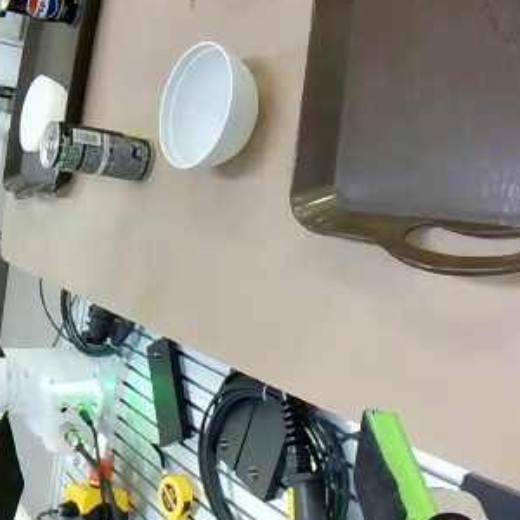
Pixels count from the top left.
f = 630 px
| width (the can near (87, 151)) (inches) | 1.9 |
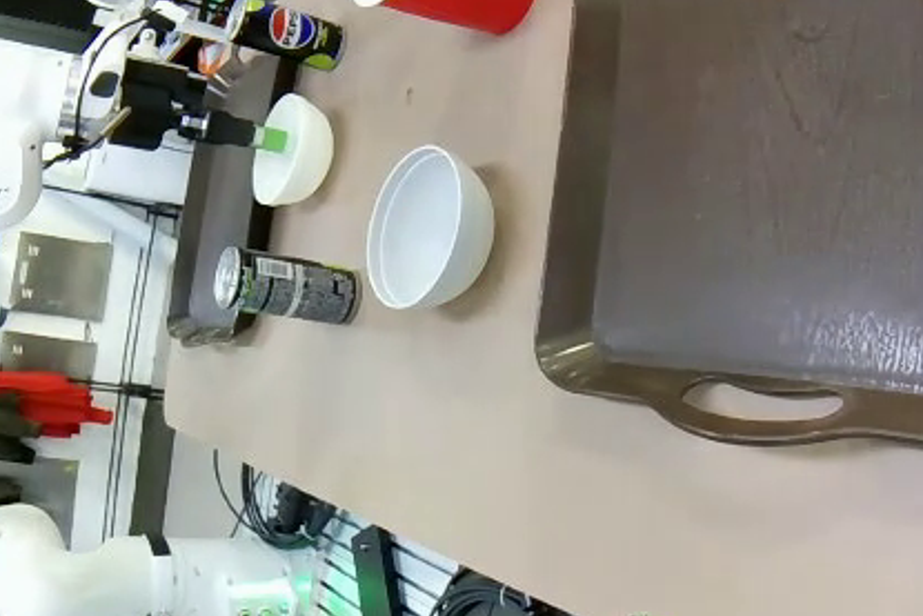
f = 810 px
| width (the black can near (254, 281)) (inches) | 1.8 |
